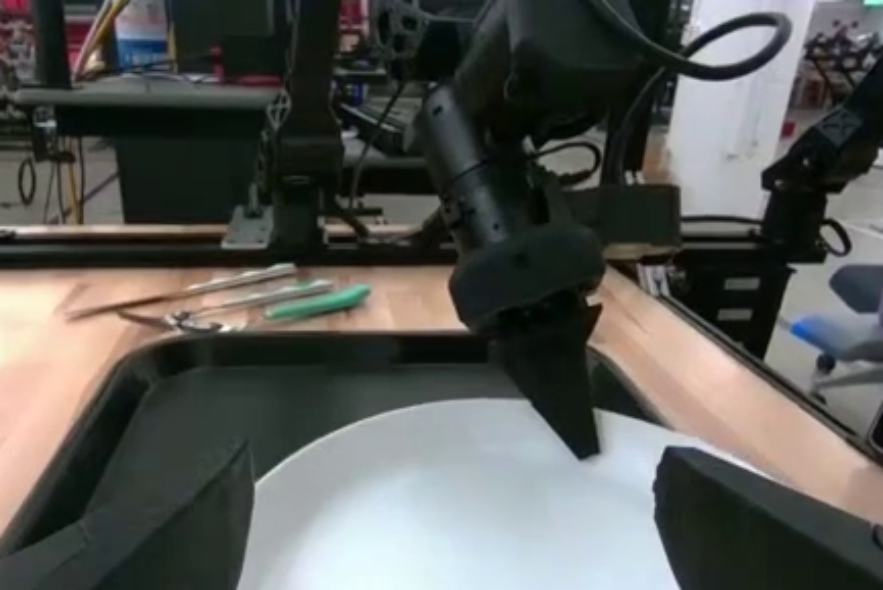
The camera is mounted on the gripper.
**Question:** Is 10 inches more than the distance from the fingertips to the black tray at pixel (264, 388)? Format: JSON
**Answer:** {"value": false}

